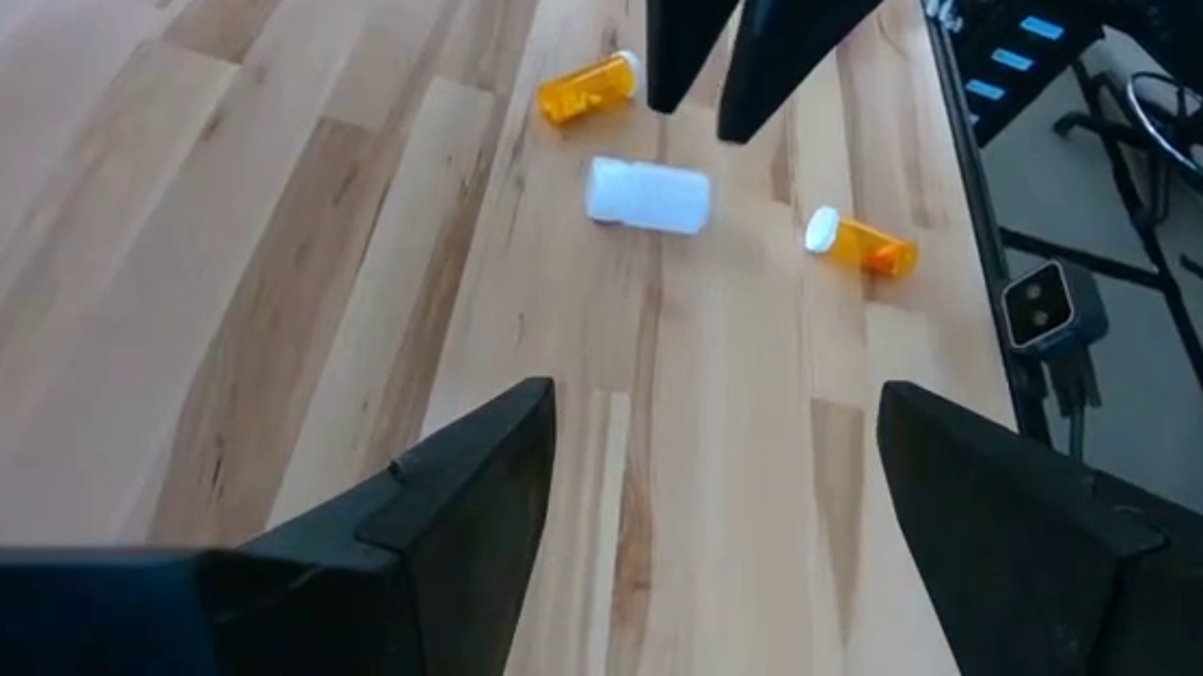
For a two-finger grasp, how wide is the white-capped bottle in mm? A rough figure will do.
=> 34
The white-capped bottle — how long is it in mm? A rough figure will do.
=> 64
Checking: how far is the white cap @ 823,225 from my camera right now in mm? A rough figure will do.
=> 405
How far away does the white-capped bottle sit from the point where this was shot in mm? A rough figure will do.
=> 365
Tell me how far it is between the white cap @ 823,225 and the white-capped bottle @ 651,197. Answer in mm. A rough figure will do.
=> 108
